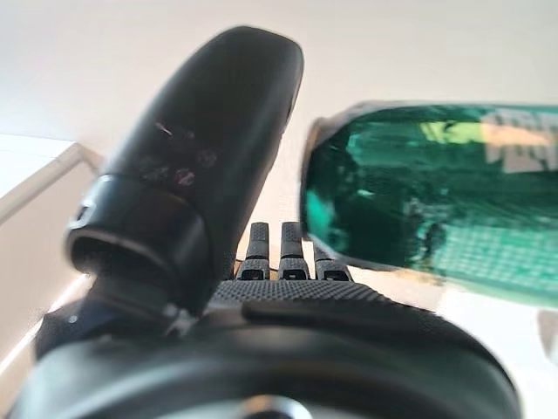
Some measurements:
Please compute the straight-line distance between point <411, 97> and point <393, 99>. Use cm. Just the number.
1.7

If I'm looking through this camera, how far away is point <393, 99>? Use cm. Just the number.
28.0

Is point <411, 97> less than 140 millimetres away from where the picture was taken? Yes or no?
No.

